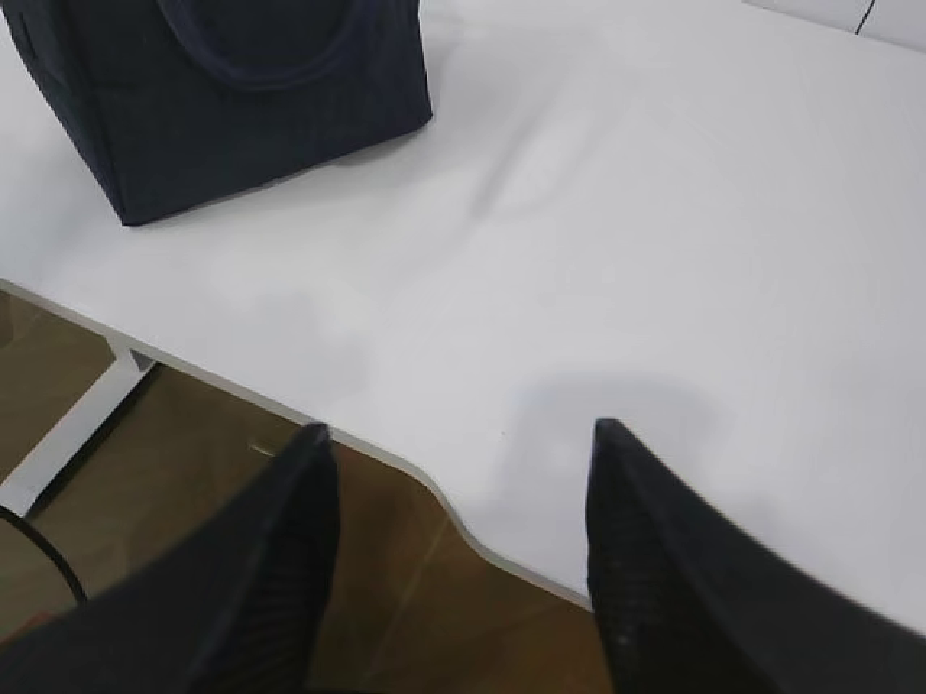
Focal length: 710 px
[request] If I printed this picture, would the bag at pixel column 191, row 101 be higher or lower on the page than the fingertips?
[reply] higher
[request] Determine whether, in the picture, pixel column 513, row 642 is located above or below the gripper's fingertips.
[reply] below
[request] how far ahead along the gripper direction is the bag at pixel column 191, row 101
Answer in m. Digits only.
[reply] 0.328
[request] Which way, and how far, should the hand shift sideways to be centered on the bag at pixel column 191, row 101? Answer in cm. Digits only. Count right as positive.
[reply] -14.7
